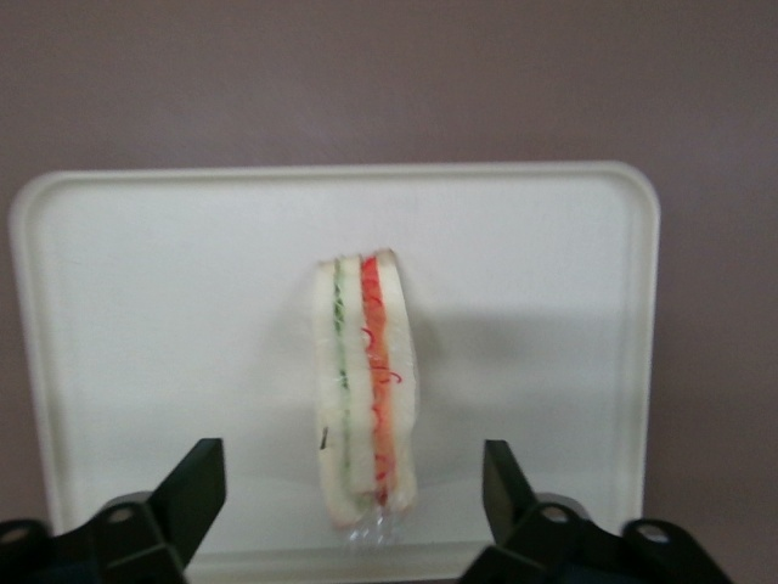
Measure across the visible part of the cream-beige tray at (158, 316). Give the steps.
Real span ≈ 38.8 cm
Edge pixels: (32, 380), (651, 369)
Span in the image = √((651 − 32)² + (380 − 369)²) = 619 px
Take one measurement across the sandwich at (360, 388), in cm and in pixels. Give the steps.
Real span ≈ 5.0 cm
Edge pixels: (317, 390), (419, 386)
Span in the image = √((419 − 317)² + (390 − 386)²) = 102 px
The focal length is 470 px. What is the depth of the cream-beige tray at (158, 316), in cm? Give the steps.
Distance = focal length × real span ÷ span in the image = 470 × 38.8 ÷ 619 = 29.5 cm
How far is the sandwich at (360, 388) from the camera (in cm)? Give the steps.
Distance = focal length × real span ÷ span in the image = 470 × 5.0 ÷ 102 = 23.0 cm
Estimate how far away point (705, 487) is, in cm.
31.7
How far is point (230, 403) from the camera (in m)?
0.29
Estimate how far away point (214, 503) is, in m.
0.14
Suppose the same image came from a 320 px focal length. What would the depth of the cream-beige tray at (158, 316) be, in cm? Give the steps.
Distance = focal length × real span ÷ span in the image = 320 × 38.8 ÷ 619 = 20.1 cm
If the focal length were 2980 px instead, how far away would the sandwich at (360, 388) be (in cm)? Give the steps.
Distance = focal length × real span ÷ span in the image = 2980 × 5.0 ÷ 102 = 146.1 cm
